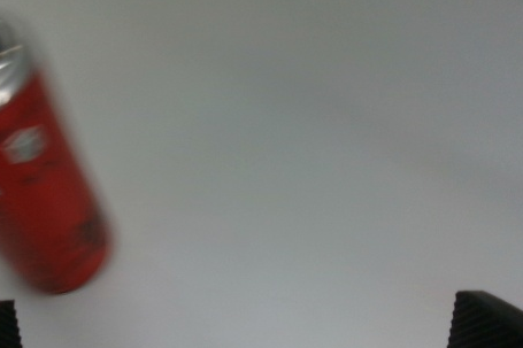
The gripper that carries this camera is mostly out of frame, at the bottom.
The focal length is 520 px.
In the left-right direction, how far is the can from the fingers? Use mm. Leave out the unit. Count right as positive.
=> -88
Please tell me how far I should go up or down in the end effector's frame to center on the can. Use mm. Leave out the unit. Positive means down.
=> -9
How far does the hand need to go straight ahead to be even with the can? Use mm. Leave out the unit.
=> 97
